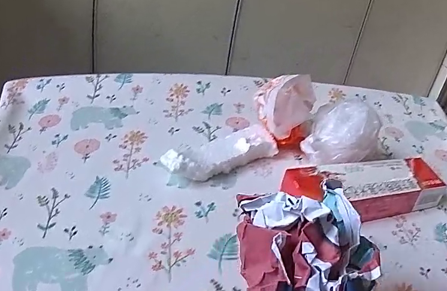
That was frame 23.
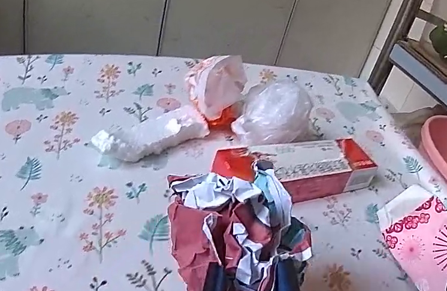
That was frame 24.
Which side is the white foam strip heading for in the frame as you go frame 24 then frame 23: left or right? right
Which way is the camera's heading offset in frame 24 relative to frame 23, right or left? right
